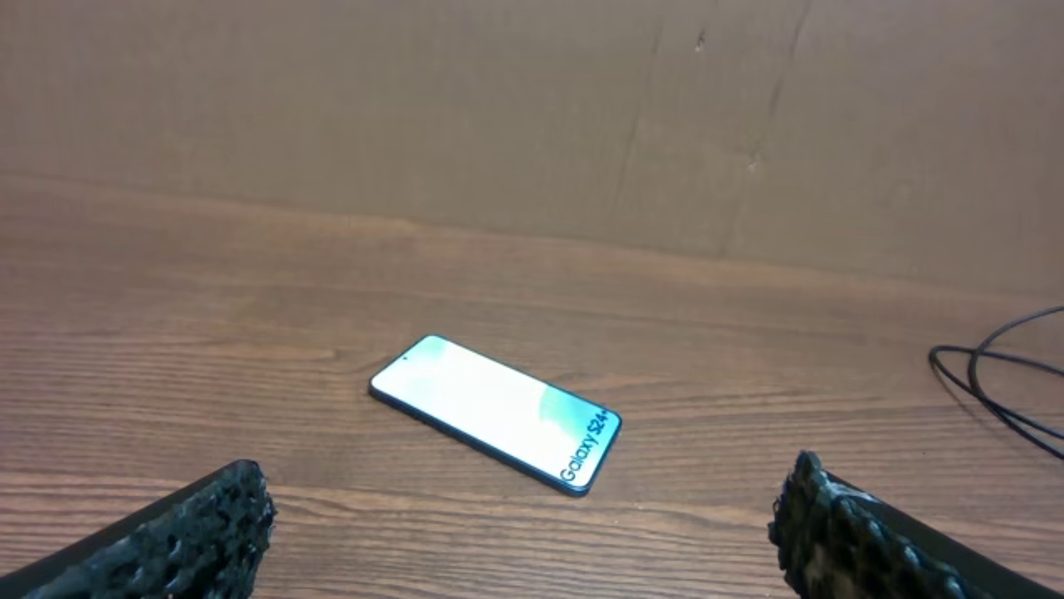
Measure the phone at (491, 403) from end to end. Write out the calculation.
True size ≈ 15.6 cm
Endpoints: (399, 357), (604, 459)
Size in pixels = √((604 - 399)² + (459 - 357)²) = 229 px
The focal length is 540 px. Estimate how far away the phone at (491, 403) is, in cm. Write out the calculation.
Distance from the camera = focal length · true size / size in pixels = 540 · 15.6 / 229 = 36.8 cm
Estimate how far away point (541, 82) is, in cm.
55.4
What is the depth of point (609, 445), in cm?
33.9
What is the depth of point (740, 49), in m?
0.55
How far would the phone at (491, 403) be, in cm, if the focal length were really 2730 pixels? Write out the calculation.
Distance from the camera = focal length · true size / size in pixels = 2730 · 15.6 / 229 = 186.0 cm
